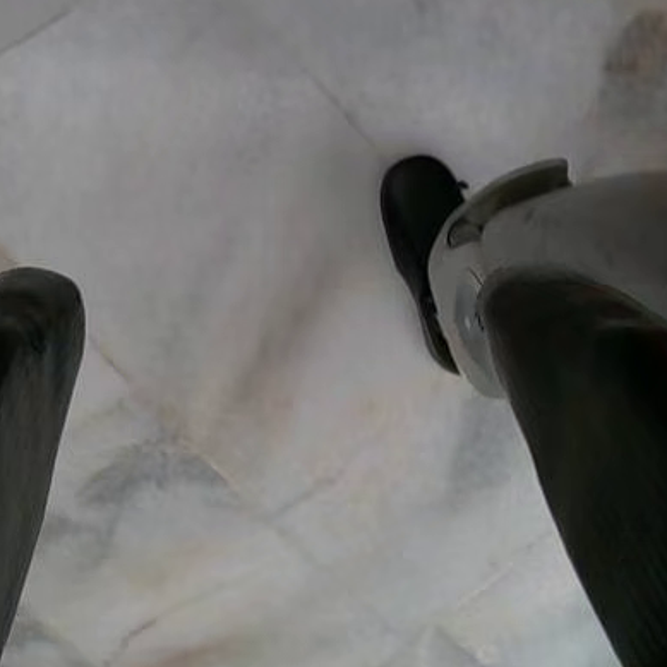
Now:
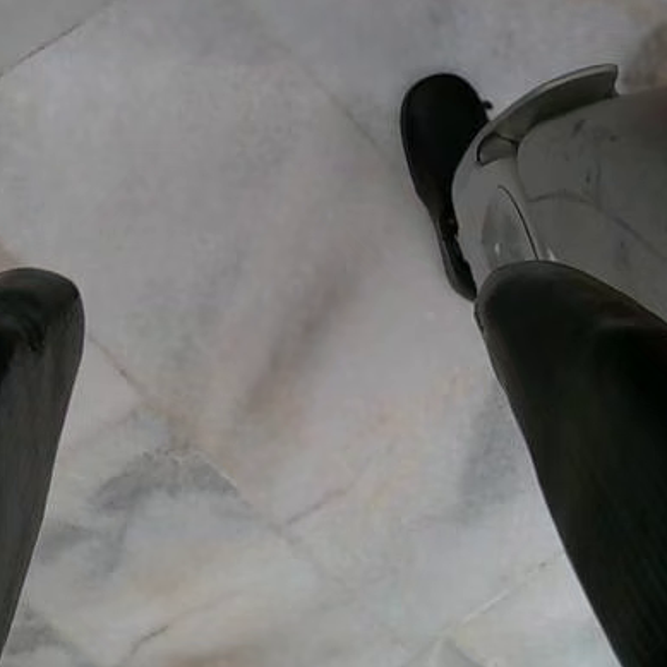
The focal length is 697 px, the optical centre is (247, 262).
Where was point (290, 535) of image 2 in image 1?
[280, 525]
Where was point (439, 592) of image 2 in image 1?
[429, 579]
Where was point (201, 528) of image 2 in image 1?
[191, 520]
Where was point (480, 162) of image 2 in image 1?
moved
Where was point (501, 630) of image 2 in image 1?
[490, 616]
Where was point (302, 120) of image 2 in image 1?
[290, 108]
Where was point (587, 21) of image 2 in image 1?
[570, 9]
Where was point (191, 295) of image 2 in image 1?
[179, 284]
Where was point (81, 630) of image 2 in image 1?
[70, 625]
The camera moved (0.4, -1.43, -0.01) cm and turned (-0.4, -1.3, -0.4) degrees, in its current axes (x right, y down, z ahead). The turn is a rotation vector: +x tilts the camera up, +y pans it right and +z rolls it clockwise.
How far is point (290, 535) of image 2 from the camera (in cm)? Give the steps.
In image 1: (280, 525)
Lens distortion: small
Corrected for the turn = (280, 525) rotated by (0.4, 1.3, 0.4) degrees = (294, 520)
Parallax in y = 520 - 535 = -15 px
Pixels from centre = 520 - 262 = 258 px
Depth = (focal length * move down - pixels from centre * move ahead) / parallax = (697 * (-1.43) - 258 * (-0.01)) / (-15) = (-996.71 - (-2.58)) / (-15) = -994.13 / (-15) = 66.3 cm
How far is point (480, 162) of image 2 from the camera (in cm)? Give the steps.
In image 1: it moved, so can't triangulate
Depth by eye ≈ 35.4 cm
